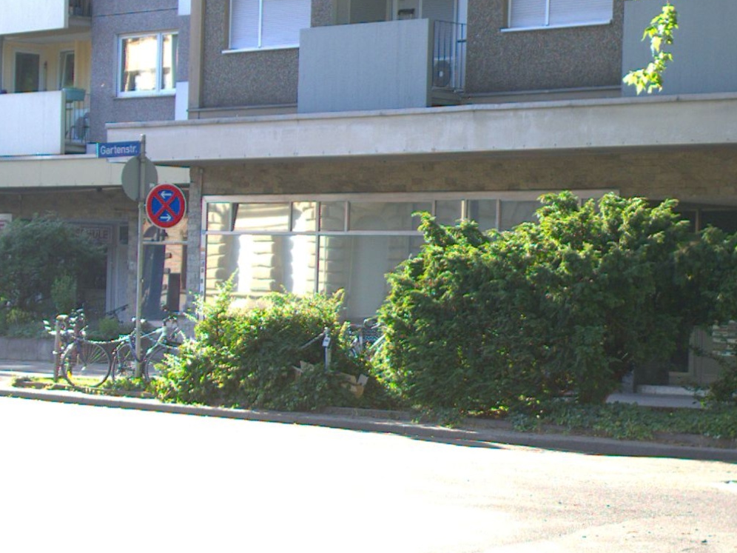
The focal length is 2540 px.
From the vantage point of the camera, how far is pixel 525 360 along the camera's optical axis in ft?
89.3

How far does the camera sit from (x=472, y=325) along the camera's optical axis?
27686 millimetres

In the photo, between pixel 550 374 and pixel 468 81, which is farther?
pixel 468 81

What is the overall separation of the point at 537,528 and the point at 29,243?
109 ft

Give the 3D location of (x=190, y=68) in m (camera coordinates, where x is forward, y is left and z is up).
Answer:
(54.47, 3.82, 4.43)

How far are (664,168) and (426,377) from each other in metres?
9.21

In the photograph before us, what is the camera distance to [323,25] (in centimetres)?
4238

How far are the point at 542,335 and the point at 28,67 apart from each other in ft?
111

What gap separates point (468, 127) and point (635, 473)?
17.0 meters

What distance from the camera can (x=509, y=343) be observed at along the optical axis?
27364 mm

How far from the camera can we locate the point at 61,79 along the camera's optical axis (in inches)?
2344

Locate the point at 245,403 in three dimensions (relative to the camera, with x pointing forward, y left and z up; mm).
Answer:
(31230, 1519, -1552)

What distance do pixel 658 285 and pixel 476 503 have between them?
8923mm

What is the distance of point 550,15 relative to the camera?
126 ft

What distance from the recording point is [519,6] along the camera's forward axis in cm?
3882

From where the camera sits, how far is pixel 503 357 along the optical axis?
2741 centimetres

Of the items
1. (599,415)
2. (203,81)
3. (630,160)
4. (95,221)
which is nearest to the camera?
(599,415)

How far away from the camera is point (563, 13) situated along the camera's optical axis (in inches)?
1505

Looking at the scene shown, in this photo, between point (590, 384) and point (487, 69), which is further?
point (487, 69)

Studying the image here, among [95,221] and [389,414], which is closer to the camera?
[389,414]

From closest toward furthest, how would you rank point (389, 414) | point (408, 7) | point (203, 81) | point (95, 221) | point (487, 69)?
point (389, 414) → point (487, 69) → point (408, 7) → point (203, 81) → point (95, 221)

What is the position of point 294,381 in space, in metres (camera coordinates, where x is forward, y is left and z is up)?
(30.31, 0.89, -1.25)

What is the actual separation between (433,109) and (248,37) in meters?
6.41
